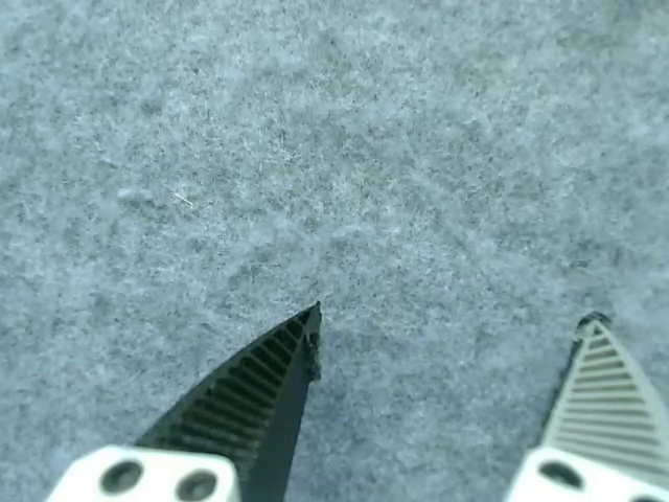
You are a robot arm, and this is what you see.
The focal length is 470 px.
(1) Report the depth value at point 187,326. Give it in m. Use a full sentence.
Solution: The estimated depth of point 187,326 from the camera is 0.140 m.
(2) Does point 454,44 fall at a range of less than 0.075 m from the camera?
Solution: no
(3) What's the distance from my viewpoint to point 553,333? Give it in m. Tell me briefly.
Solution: The camera's distance to point 553,333 comes out to 0.129 m.
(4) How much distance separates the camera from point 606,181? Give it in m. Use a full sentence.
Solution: From the viewpoint of this photo, point 606,181 is 0.129 m away.
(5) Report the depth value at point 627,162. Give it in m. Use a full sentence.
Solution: In this image, the depth of point 627,162 is roughly 0.129 m.
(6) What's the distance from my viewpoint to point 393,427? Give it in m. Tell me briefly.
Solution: The camera sees point 393,427 at a depth of 0.132 m.
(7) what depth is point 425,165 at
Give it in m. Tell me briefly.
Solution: Judging by eye, point 425,165 is 0.134 m from the camera.
